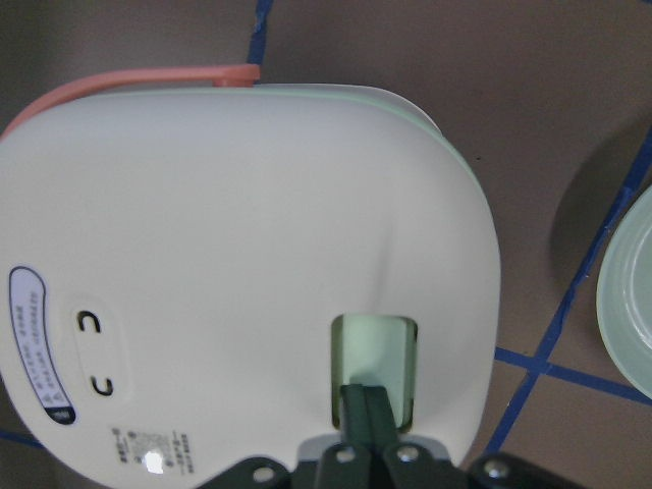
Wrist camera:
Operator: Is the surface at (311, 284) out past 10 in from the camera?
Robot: No.
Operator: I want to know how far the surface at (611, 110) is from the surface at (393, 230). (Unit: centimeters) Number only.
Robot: 21.7
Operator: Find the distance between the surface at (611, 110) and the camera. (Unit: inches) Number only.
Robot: 10.8
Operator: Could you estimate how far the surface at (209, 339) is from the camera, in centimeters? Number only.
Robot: 14.9
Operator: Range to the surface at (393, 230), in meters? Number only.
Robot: 0.131
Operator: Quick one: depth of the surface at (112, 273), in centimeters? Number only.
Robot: 14.7
